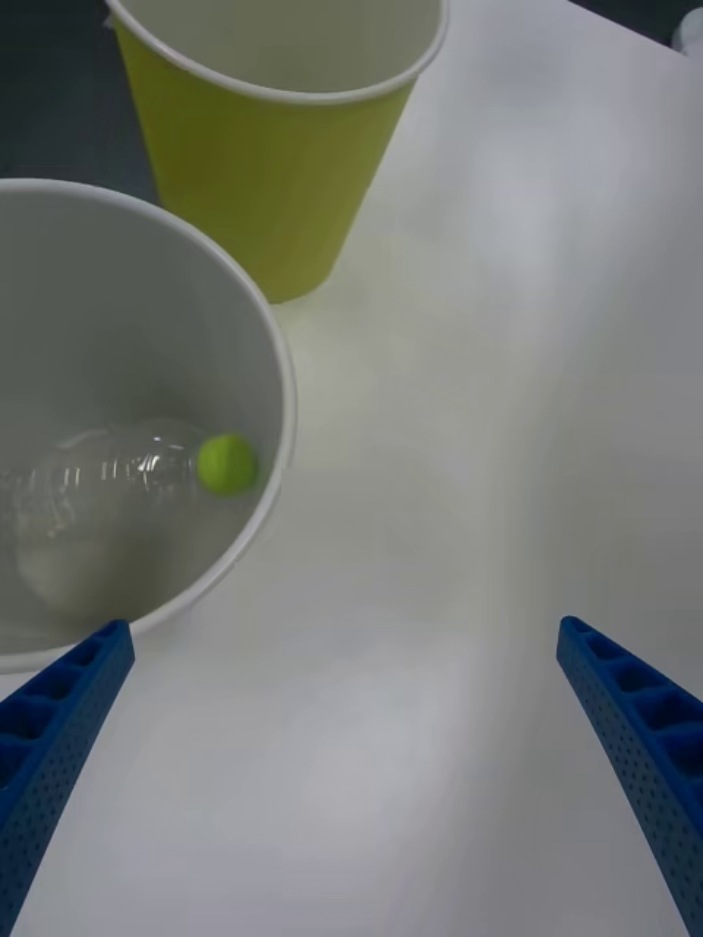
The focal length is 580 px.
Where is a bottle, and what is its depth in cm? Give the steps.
Position in the image: (106, 479)
Endpoints: (118, 427), (134, 524)
Apparent size = √((134 − 118)² + (524 − 427)²) = 98 px
Actual size ≈ 7.9 cm
Distance from the camera = focal length × actual size / apparent size = 580 × 7.9 / 98 = 46.8 cm
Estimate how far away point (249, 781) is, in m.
0.402
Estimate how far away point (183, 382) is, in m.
0.385
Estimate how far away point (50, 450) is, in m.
0.437
